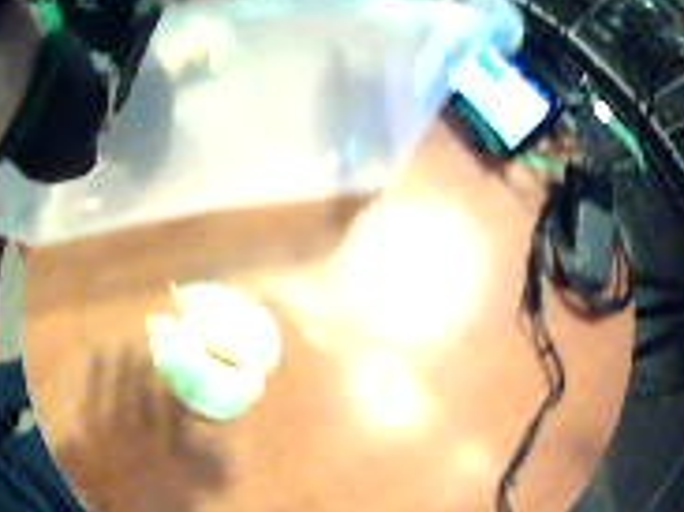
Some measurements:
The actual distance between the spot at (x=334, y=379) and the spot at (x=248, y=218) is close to 15.7 cm.
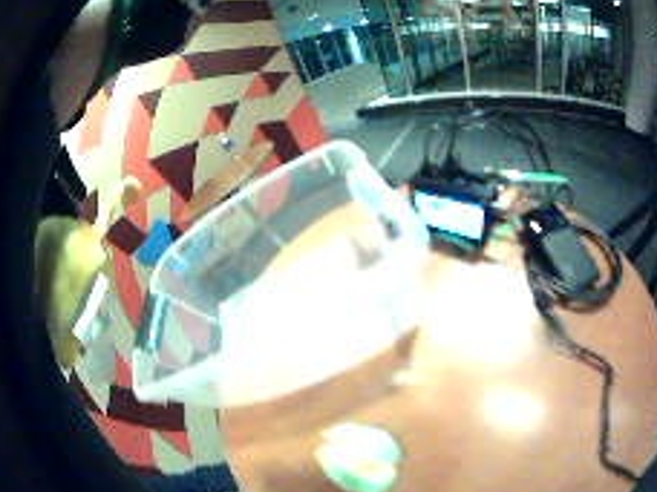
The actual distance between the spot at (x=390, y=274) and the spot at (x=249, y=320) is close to 34.8 cm.
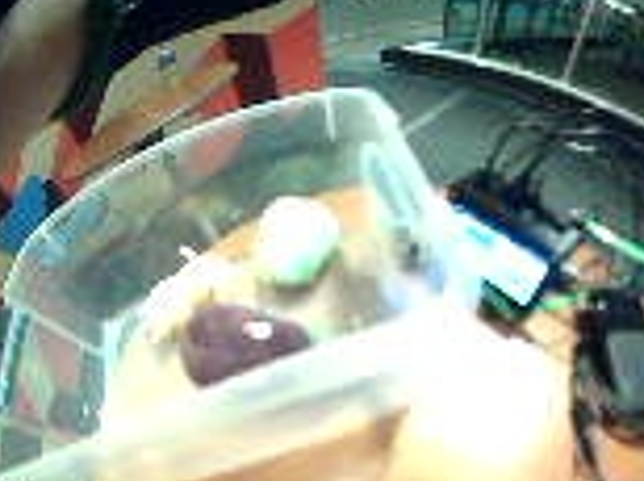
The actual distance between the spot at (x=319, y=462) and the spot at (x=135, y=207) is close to 35.5 cm.
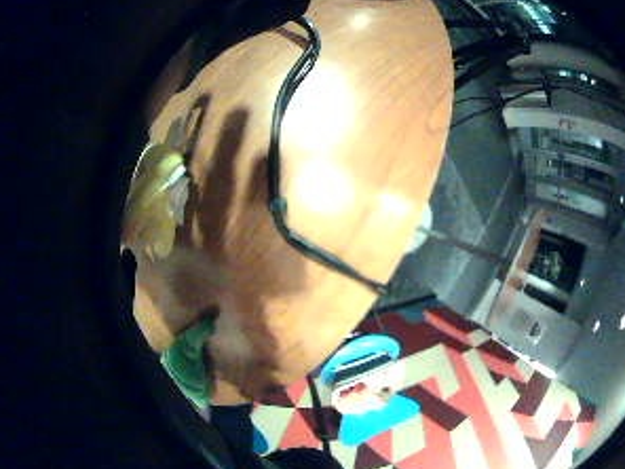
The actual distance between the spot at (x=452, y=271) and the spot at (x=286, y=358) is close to 224.1 cm.
